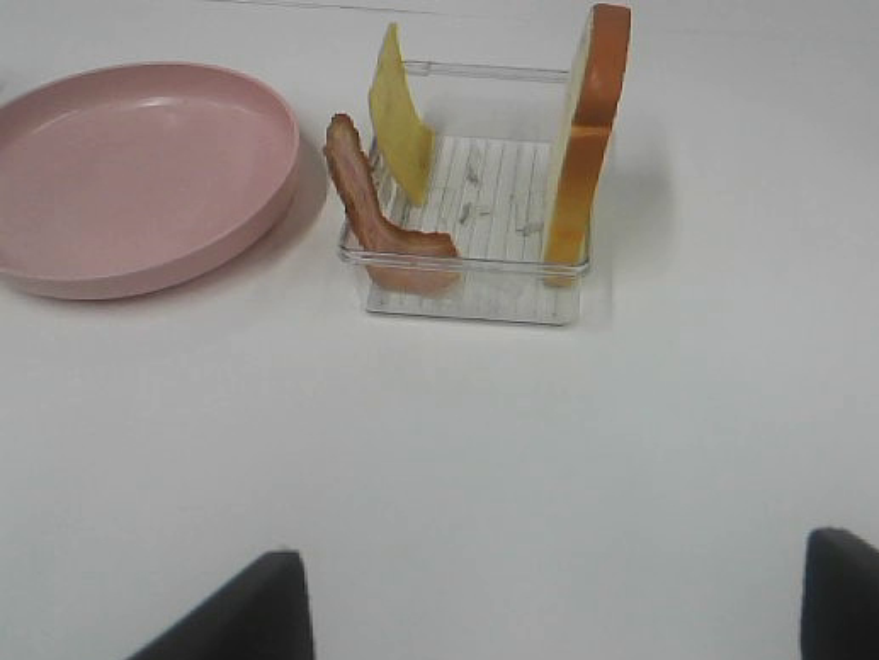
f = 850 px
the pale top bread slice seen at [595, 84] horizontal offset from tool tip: right 3 centimetres
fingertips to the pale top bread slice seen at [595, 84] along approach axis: 33 centimetres
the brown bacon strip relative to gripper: left 9 centimetres, then up 2 centimetres, then forward 35 centimetres
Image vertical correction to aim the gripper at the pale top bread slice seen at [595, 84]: up
